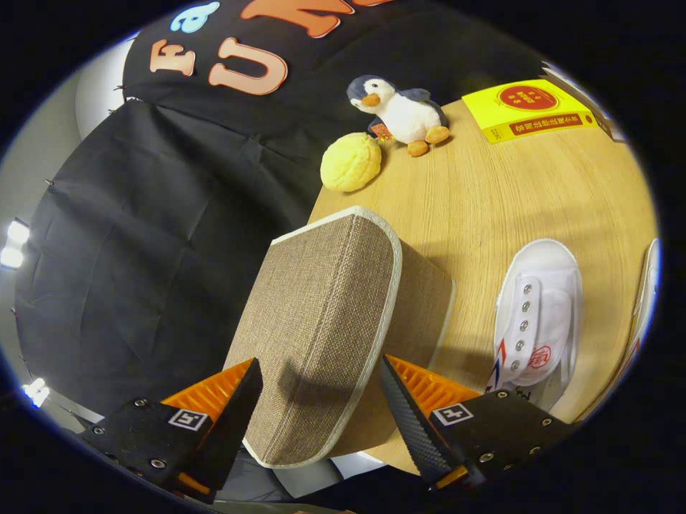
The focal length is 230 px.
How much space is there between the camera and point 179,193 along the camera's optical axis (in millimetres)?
752

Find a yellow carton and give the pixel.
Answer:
(528,109)

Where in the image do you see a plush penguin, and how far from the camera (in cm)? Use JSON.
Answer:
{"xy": [401, 113], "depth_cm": 35.9}

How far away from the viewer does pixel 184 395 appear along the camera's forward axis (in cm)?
7.4

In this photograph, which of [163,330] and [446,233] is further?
[163,330]

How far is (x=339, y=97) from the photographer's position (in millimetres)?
581

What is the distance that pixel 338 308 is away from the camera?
151 mm

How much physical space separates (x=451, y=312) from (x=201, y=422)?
26.7 cm

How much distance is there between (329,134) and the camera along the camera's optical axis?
0.826m

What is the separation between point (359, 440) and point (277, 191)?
3.359ft

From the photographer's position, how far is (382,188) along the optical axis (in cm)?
48.2

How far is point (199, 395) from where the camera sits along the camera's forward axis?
0.079 m

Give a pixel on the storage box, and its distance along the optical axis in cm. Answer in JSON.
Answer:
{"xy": [324, 321], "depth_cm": 14.6}

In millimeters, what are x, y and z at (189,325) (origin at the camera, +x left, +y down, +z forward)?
(597, 310, 743)

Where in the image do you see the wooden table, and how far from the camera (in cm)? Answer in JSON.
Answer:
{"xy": [481, 193], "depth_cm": 28.3}

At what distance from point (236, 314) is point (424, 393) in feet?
3.030

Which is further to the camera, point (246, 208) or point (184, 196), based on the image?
point (246, 208)

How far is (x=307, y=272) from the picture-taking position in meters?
0.193

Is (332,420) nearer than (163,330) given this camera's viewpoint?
Yes

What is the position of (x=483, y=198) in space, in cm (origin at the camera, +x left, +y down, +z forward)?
(-19.9, -9.4, 27.8)

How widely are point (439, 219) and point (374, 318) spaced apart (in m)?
0.241

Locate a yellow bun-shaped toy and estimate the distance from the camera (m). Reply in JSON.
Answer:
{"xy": [351, 163], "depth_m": 0.466}
